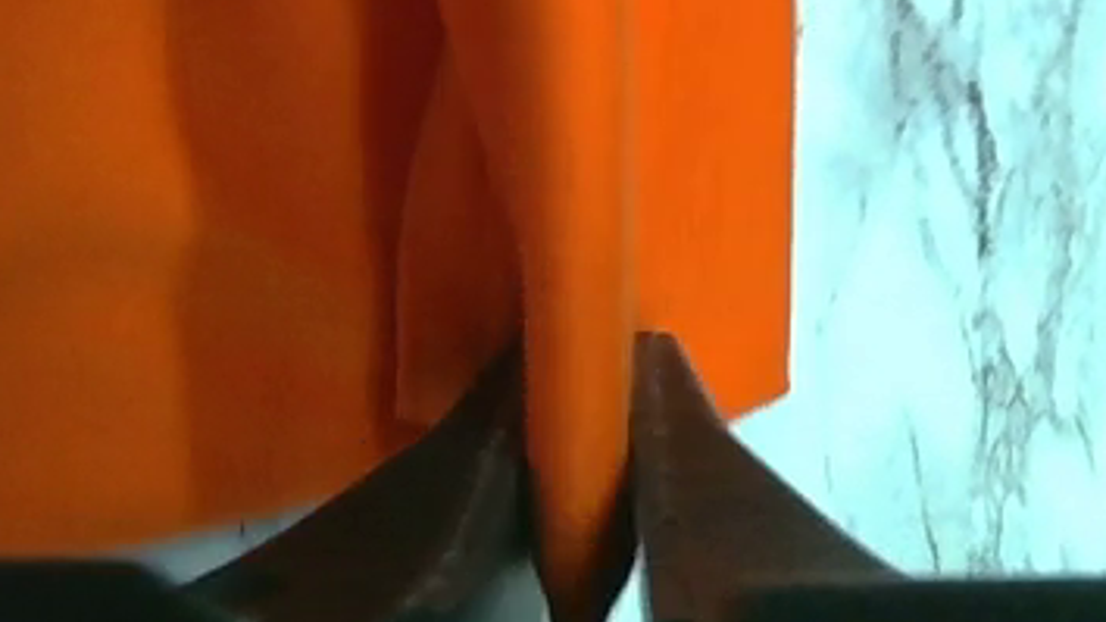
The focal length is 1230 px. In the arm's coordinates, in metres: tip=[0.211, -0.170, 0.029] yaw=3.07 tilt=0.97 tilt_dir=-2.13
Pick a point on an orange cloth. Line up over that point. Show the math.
Orange cloth: pixel (579, 226)
Going straight down, the gripper lands at: (555, 351)
Error right in the image ≈ -0.017 m
Error up in the image ≈ 0.019 m
Image right, in the arm's axes = (cos(yaw), sin(yaw)) = (cos(3.07), sin(3.07)) = (-0.997, 0.072)
Image up, in the arm's axes = (-sin(yaw), cos(yaw)) = (-0.072, -0.997)
Move = error right * image right + error up * image up = -0.017 * (-0.997, 0.072) + 0.019 * (-0.072, -0.997) = (0.016, -0.020) m
Goal = tip + move = (0.211, -0.170) + (0.016, -0.020) = (0.227, -0.190) m
Distance to move = sqrt(0.016^2 + (-0.020)^2) = 0.026 m
Lined up before the move (within 0.02 m)? 0.026 >= 0.02, so no
